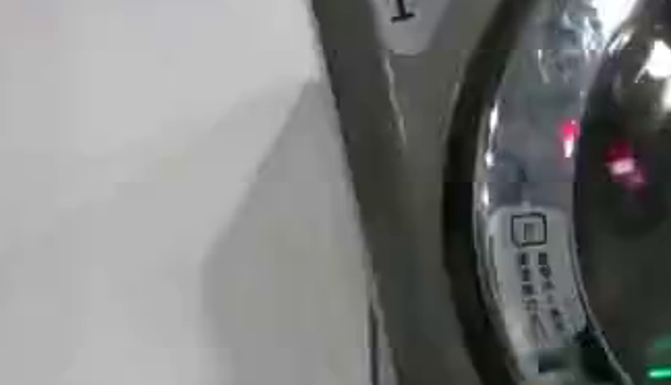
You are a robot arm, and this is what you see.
The point at [355, 58] is how far from the camera? Answer in feet.
1.8

What's the distance to the point at [206, 245] from the camera position? Answer in feet.
4.4

What depth would a depth sensor at the camera report for the point at [353, 125]? Answer in feet.
1.8

how far the point at [353, 125] from the point at [458, 303]
Answer in feet.
0.5

Estimate how far from the lens the point at [458, 303] is. Answer in feet.
1.7

